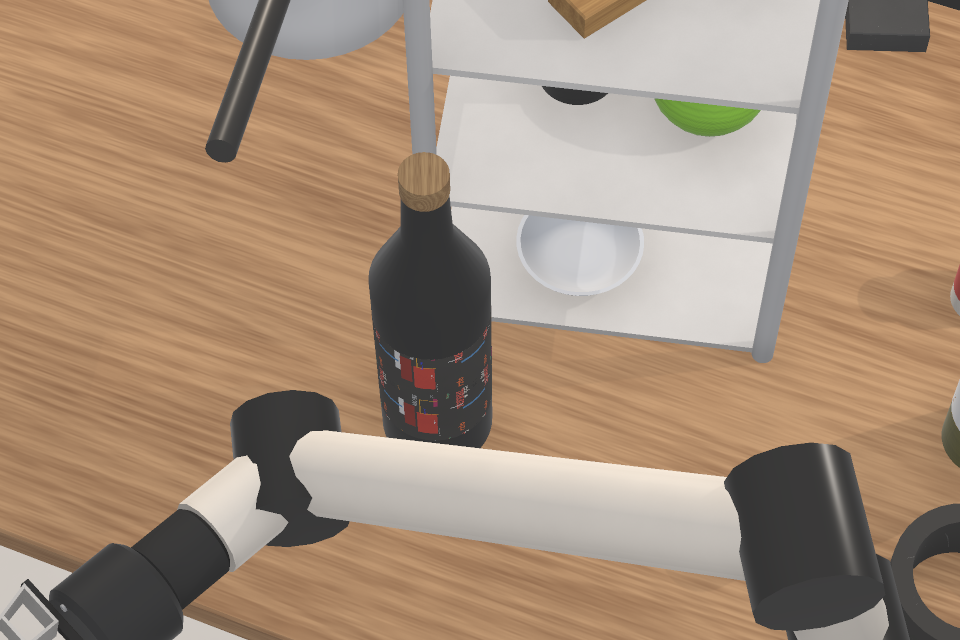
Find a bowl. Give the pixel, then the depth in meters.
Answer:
(578, 254), 1.590 meters

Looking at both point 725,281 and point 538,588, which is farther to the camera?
point 725,281

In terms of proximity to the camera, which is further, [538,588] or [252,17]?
[252,17]

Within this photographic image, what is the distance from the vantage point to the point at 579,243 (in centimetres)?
159.4

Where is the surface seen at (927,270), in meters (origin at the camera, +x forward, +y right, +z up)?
(1.592, 0.321, 0.036)

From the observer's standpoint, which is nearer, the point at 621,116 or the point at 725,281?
the point at 621,116

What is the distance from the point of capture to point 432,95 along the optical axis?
1345 millimetres

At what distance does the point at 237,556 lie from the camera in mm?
1333

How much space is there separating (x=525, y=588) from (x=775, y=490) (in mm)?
379

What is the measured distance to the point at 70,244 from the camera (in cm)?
161.0

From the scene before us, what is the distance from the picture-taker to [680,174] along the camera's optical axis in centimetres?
145.6

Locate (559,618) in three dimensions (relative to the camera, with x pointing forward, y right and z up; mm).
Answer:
(1459, 52, -196)

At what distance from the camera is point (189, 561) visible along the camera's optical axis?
1.314 metres

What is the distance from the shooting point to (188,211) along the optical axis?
1.624 meters

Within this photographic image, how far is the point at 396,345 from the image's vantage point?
4.541ft

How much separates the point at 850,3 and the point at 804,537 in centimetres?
69.0

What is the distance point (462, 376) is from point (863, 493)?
0.296m

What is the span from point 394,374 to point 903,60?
51.6cm
